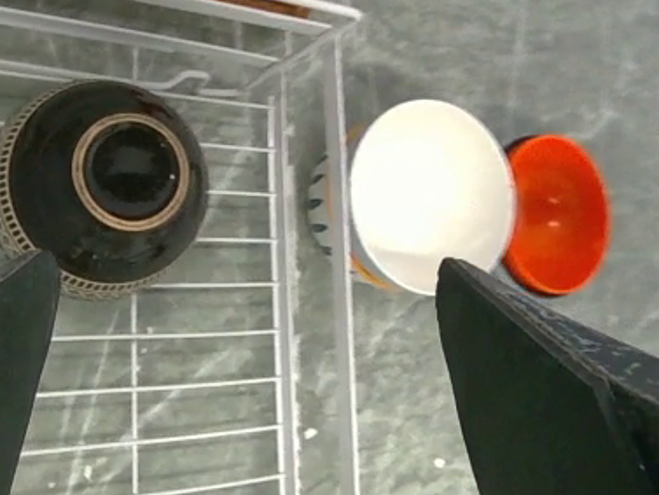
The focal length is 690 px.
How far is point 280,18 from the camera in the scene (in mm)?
337

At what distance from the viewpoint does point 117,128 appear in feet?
0.954

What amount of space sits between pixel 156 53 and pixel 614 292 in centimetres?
45.6

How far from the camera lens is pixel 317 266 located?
47.0 cm

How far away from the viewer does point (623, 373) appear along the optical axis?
9.2cm

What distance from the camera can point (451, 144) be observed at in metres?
0.441

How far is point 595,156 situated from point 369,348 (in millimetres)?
307

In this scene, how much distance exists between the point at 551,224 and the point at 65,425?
14.72 inches

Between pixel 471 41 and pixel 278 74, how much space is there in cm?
23.4

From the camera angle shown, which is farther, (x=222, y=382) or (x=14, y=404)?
(x=222, y=382)

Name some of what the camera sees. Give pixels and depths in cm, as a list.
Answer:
- upturned black bowl (98, 186): 28.4 cm

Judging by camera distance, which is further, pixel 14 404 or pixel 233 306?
pixel 233 306

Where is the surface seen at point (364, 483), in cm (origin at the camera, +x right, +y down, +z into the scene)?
(2.2, 15.7, 47.9)

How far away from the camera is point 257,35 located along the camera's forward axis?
0.457m

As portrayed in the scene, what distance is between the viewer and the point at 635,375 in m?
0.092

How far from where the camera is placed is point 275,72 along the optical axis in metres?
0.401

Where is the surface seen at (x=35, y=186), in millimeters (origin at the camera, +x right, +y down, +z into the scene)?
(-127, -26, 284)

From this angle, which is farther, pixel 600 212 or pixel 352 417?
pixel 600 212
